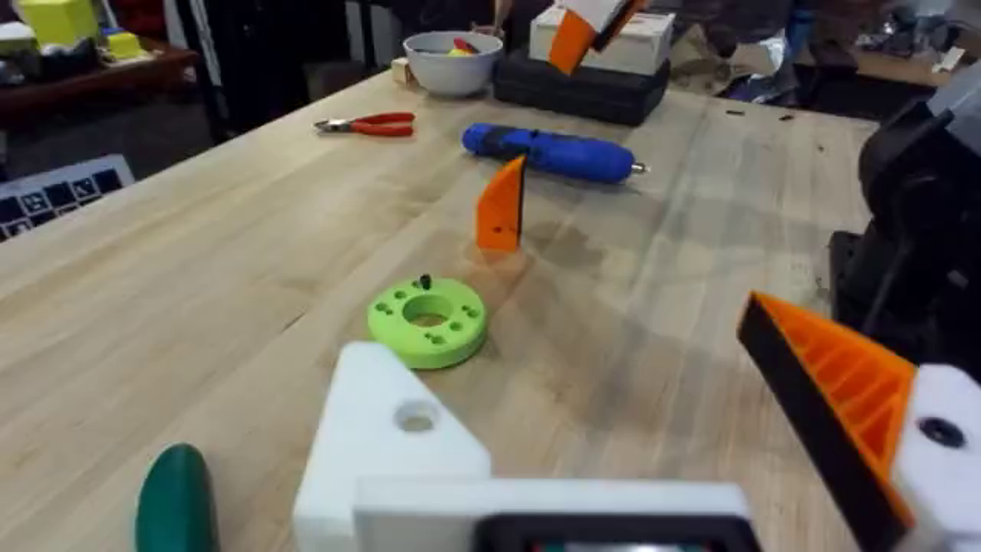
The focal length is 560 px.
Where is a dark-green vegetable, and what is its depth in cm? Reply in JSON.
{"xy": [175, 499], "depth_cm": 28.0}
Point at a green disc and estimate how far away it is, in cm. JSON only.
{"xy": [426, 319], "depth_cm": 43.4}
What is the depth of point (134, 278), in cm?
47.8
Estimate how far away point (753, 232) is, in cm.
55.7
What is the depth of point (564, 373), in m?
0.40
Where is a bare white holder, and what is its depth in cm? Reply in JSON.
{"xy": [390, 445], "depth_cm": 12.7}
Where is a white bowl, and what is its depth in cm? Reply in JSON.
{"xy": [452, 62], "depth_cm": 80.2}
